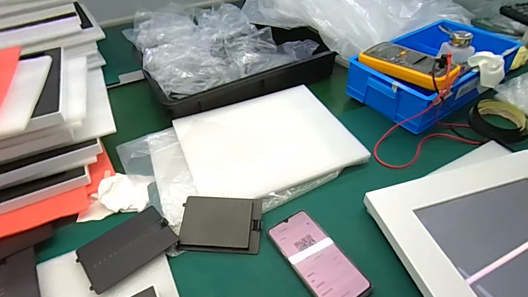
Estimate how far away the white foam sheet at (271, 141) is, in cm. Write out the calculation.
Edges: (197, 194), (366, 149)
True size: about 32.8 cm
Size in the image = sqrt((366 - 197)^2 + (194 - 149)^2) = 175 px
Focal length: about 340 px
Distance from the camera = focal length * true size / size in the image = 340 * 32.8 / 175 = 63.7 cm
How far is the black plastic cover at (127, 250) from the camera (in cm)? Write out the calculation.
Edges: (85, 273), (166, 220)
True size: about 13.7 cm
Size in the image = sqrt((166 - 85)^2 + (273 - 220)^2) = 97 px
Distance from the camera = focal length * true size / size in the image = 340 * 13.7 / 97 = 48.0 cm
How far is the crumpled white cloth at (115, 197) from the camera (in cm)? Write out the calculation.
Edges: (78, 216), (149, 201)
True size: about 11.9 cm
Size in the image = sqrt((149 - 78)^2 + (216 - 201)^2) = 73 px
Distance from the camera = focal length * true size / size in the image = 340 * 11.9 / 73 = 55.4 cm
